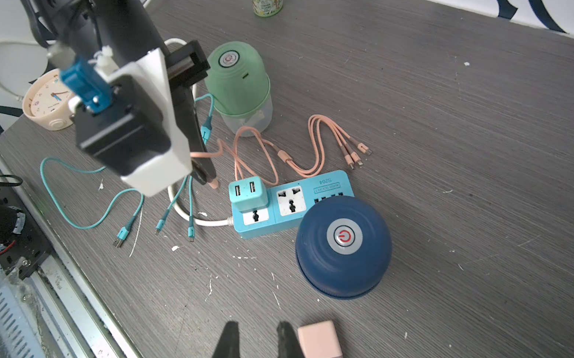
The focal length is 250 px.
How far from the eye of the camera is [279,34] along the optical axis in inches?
19.86

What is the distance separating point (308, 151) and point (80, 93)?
0.31 m

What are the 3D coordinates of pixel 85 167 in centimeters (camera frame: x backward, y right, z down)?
(-43.7, -37.5, -2.0)

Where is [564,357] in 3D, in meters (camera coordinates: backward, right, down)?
(-0.251, 0.266, 0.161)

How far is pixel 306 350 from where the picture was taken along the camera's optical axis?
25.6 centimetres

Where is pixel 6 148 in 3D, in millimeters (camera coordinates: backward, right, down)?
(-493, -602, -61)

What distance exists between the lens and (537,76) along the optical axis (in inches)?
15.25

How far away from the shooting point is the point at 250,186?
0.29 metres

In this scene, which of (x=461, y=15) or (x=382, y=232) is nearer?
(x=382, y=232)

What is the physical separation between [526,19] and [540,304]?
423 mm

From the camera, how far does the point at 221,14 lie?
0.56 metres

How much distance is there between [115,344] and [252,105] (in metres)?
0.35

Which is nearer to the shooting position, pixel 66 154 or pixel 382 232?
pixel 382 232

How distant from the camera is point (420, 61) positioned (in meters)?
0.43

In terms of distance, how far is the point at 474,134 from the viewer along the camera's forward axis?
361 millimetres

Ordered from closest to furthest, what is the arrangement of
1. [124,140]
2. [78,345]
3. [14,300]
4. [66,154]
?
[124,140] < [78,345] < [14,300] < [66,154]

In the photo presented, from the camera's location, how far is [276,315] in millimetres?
297

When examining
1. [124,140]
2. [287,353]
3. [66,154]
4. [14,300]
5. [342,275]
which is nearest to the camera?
[287,353]

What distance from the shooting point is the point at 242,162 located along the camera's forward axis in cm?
38.3

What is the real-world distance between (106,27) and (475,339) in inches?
16.09

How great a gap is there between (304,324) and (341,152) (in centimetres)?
22.4

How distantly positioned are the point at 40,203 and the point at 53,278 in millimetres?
150

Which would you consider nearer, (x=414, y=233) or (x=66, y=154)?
(x=414, y=233)
